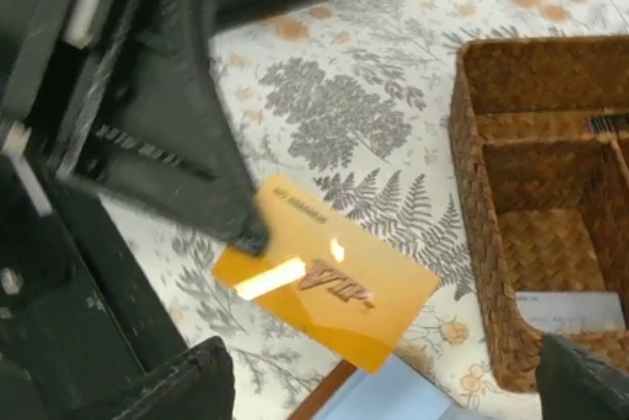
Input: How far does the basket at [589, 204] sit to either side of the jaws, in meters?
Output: right: 0.152m
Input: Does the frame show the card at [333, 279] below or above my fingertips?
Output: above
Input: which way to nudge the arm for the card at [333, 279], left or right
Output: left
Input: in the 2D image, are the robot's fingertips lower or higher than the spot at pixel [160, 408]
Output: higher
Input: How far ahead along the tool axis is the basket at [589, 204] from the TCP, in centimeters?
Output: about 26.2cm
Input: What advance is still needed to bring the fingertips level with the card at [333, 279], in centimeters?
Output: about 8.8cm
